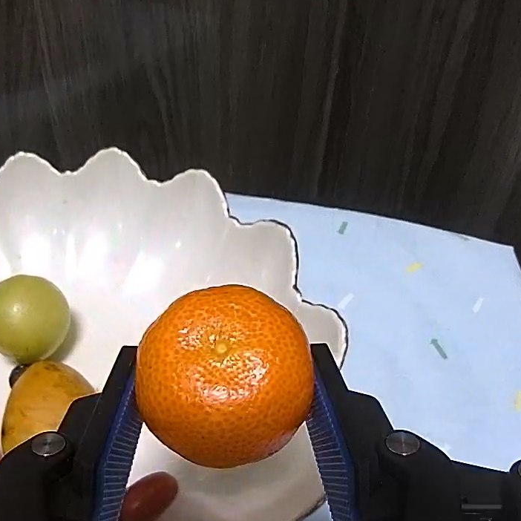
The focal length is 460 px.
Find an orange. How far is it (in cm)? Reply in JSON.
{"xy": [225, 373], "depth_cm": 9.1}
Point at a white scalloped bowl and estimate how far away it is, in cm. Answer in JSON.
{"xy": [123, 243], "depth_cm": 27.8}
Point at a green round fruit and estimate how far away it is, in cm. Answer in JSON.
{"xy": [28, 316], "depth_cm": 21.2}
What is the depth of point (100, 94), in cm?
42.3
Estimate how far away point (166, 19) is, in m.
0.400
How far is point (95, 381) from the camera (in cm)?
23.4
